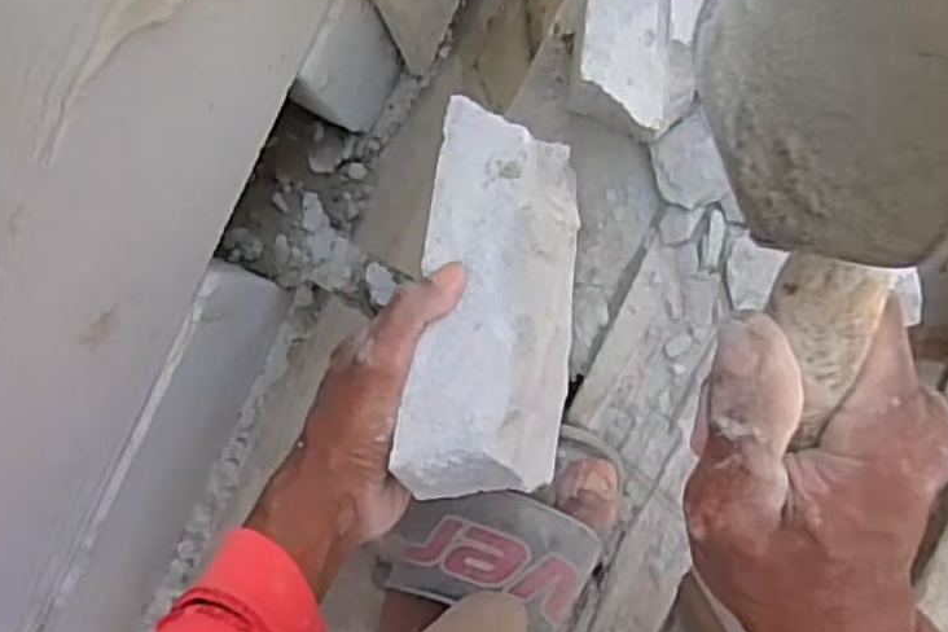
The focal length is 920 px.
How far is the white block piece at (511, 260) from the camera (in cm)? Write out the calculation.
Opposite edges: (499, 115), (437, 500)
Actual size ≈ 21.5 cm
Apparent size = √((499 − 437)² + (500 − 115)²) = 390 px
Depth = focal length × actual size / apparent size = 920 × 21.5 / 390 = 50.7 cm
